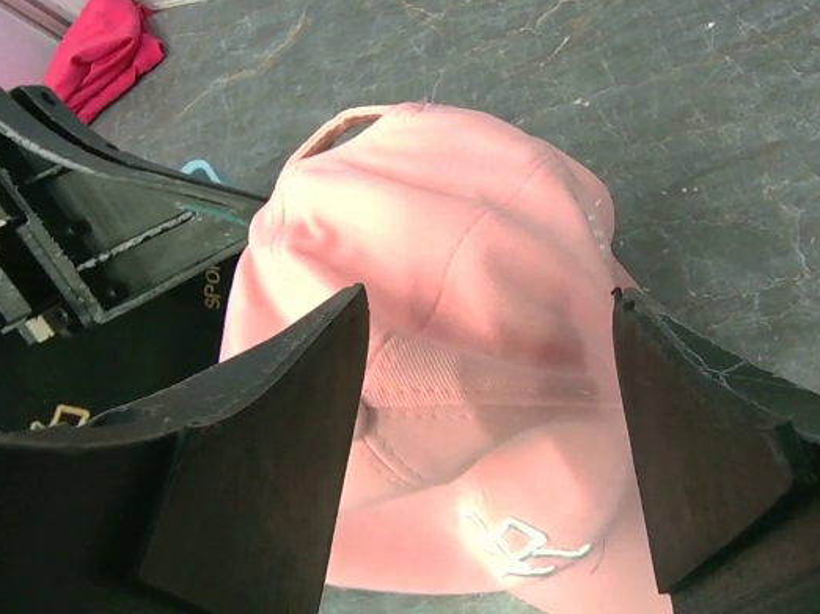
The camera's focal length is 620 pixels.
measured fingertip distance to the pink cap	90 millimetres
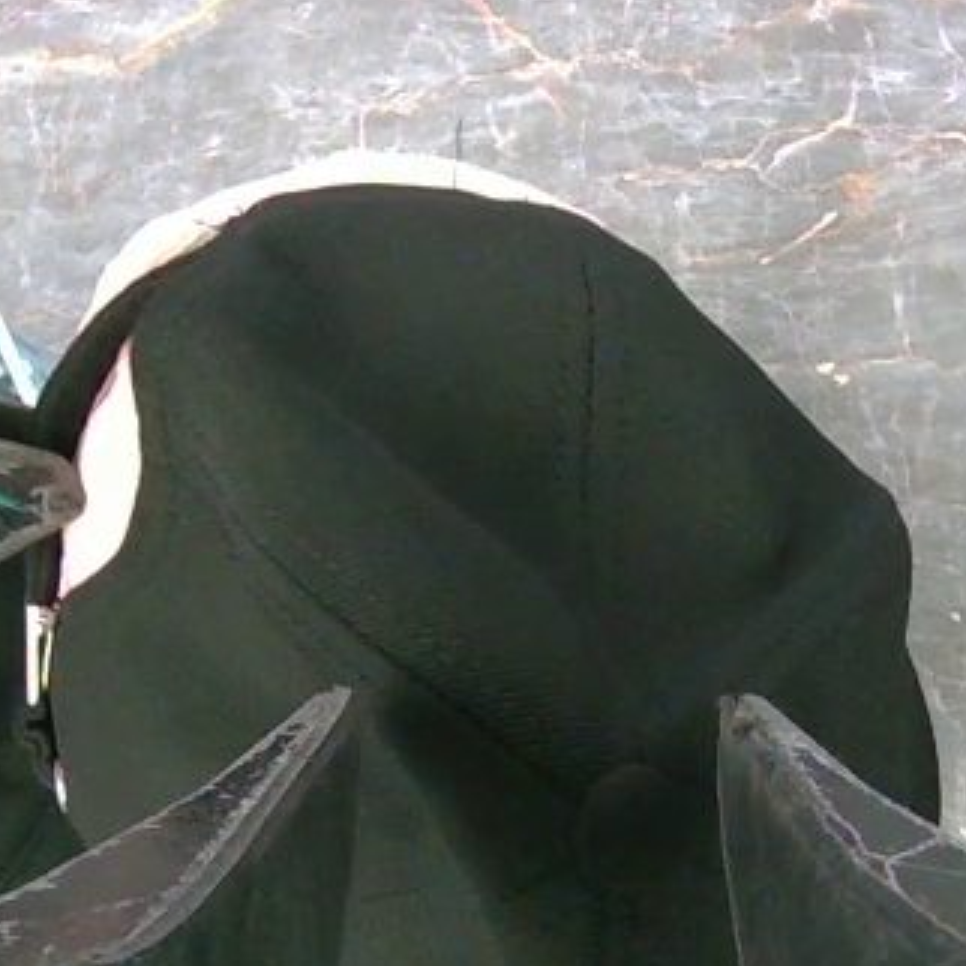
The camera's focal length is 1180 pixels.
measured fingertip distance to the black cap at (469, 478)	49 millimetres
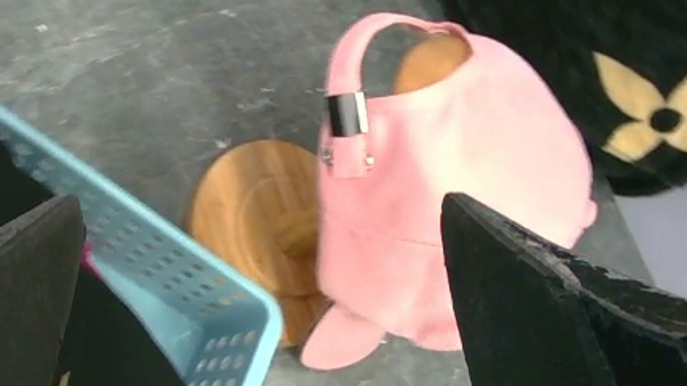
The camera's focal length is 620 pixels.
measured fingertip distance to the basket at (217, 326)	276 millimetres
